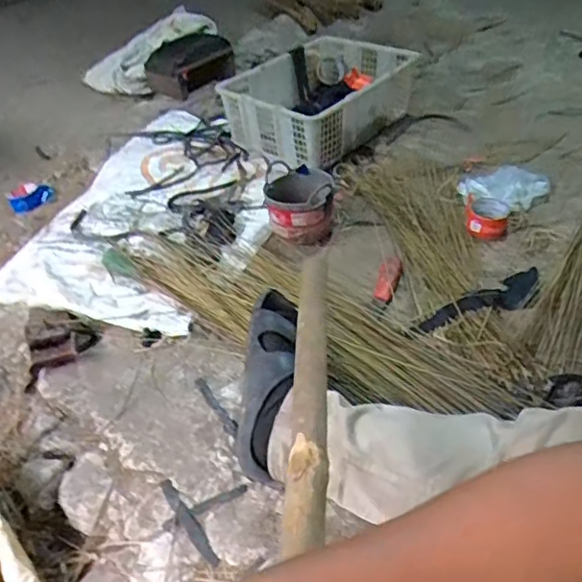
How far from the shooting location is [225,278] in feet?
3.56

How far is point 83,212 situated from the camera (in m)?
1.29

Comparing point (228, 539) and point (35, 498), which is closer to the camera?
point (228, 539)

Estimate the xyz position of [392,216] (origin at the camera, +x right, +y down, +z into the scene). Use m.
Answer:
(0.209, -0.154, 1.192)

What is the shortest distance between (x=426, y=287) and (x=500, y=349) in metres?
0.18

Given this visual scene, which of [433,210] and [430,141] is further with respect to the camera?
[430,141]

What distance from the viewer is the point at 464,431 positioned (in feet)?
2.00

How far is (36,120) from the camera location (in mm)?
1666

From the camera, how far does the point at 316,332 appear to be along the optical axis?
2.048 ft

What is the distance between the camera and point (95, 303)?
3.483 ft

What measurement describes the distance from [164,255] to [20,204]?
0.47 m

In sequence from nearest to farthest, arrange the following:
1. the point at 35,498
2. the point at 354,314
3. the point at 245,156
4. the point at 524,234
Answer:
1. the point at 35,498
2. the point at 354,314
3. the point at 524,234
4. the point at 245,156

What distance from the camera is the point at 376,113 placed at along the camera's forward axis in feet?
4.76

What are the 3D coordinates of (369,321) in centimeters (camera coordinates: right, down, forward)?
(13.3, 5.2, 98.4)

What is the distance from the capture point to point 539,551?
0.940 ft

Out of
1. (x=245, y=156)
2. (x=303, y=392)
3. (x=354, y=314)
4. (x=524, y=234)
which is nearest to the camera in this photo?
(x=303, y=392)

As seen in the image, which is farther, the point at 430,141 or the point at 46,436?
the point at 430,141

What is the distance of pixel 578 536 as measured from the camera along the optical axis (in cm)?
29.0

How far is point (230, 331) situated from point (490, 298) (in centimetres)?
46.0

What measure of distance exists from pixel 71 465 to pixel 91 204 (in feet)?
2.22

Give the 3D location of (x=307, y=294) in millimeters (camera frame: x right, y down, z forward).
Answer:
(20, 4, 681)

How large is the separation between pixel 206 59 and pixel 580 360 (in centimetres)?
128.5

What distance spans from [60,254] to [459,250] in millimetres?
799
